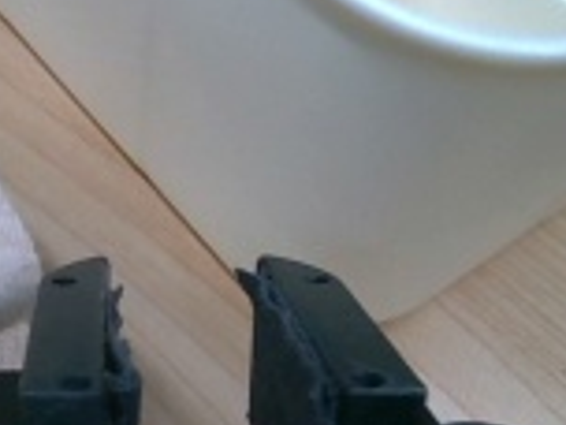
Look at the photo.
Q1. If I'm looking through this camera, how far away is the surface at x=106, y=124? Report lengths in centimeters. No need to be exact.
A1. 17

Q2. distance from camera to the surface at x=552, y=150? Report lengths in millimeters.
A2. 134

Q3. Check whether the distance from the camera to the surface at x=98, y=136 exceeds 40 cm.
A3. no

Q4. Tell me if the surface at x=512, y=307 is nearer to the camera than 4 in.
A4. no

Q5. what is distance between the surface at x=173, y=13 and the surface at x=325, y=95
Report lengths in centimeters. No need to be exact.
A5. 3

